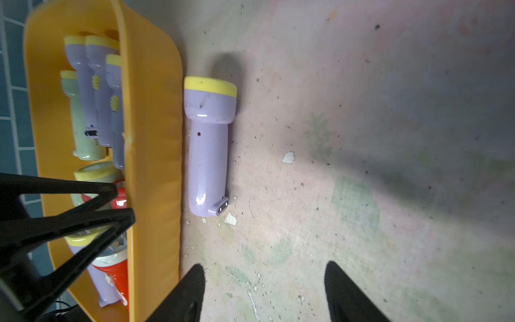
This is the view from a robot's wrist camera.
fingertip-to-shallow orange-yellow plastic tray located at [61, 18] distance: 11.7 inches.
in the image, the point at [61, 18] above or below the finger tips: Above.
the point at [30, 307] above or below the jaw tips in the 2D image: Below.
